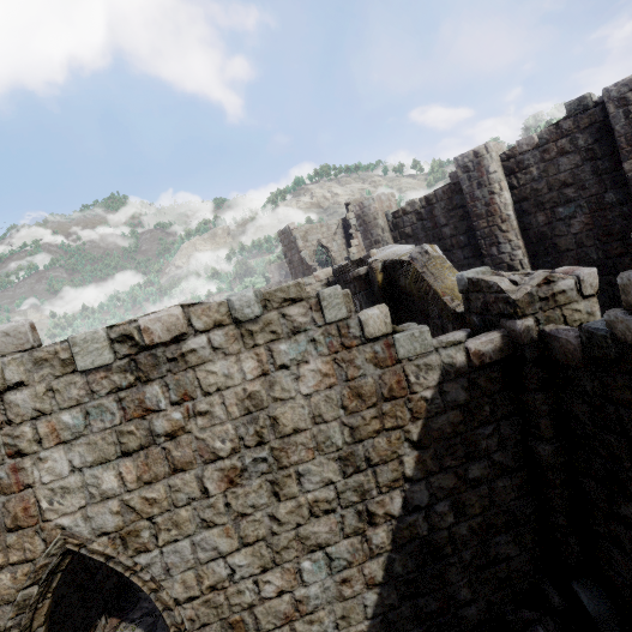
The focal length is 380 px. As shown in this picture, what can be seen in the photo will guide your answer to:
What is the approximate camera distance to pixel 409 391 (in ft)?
18.0

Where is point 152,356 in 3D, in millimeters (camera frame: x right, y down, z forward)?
(-2116, 530, 4907)

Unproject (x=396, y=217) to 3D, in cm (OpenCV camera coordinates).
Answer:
(338, -416, 1632)

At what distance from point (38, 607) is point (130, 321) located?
3.78 meters

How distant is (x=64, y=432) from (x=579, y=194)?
14.0 metres

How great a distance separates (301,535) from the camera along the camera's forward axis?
5.31 metres

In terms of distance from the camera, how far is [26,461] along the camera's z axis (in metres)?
4.64

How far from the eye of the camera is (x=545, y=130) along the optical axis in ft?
38.8

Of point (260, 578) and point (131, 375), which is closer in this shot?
point (131, 375)

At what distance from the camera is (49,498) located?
15.3ft

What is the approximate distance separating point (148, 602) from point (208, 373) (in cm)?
831

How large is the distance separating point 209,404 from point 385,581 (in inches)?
141

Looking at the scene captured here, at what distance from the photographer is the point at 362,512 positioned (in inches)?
215

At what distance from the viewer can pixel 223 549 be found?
512 centimetres

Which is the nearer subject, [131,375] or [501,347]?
[131,375]

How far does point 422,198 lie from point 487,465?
1179cm

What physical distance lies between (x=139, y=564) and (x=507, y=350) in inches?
227

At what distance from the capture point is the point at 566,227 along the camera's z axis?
12.1 m

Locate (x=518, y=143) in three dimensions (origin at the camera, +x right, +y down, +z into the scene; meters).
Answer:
(6.43, -5.49, 12.36)

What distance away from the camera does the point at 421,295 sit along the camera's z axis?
338 inches
